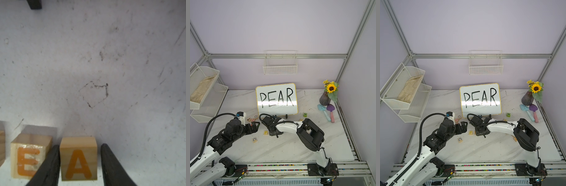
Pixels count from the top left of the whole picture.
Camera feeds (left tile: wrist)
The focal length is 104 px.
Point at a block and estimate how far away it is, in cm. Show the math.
Pixel: (78, 159)
Edge pixels: (60, 159), (97, 158)
Size in pixels = sqrt((97 - 60)^2 + (159 - 158)^2) = 37 px
Physical size: about 2.9 cm
Distance from the camera = focal length * physical size / size in pixels = 104 * 2.9 / 37 = 8.2 cm
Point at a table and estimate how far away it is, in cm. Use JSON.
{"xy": [93, 64], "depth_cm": 8.9}
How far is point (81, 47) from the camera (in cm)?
8.7
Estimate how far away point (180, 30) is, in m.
0.09
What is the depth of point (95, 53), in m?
0.09
